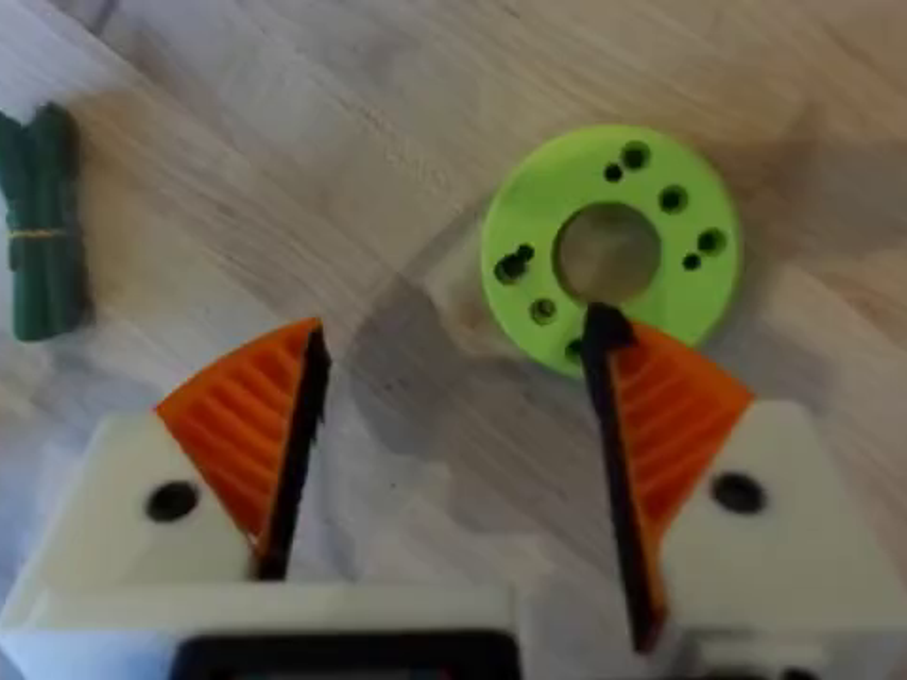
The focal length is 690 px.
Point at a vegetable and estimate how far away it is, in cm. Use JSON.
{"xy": [31, 220], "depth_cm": 28.0}
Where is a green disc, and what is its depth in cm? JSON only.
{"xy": [528, 206], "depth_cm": 24.4}
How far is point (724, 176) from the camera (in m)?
0.248
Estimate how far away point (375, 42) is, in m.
0.265
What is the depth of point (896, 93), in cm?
23.3
